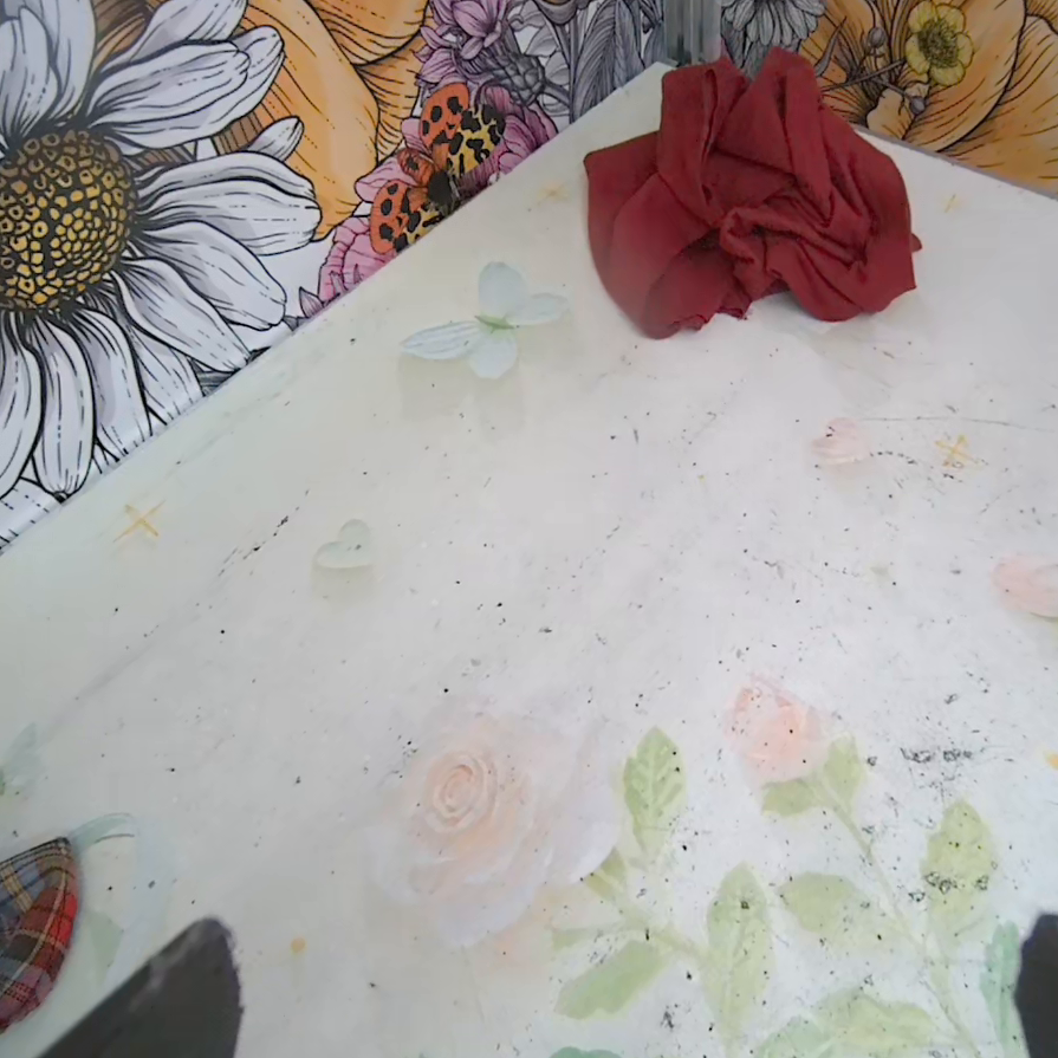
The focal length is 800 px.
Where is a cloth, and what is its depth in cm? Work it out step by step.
Pixel: (750, 203)
Endpoints: (589, 227), (895, 168)
Size in pixels = sqrt((895 - 589)**2 + (227 - 168)**2) = 312 px
Real size ~ 21.7 cm
Depth = focal length * real size / size in pixels = 800 * 21.7 / 312 = 55.6 cm
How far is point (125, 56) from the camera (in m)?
0.438
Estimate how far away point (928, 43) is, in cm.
66.1
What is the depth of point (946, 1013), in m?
0.315
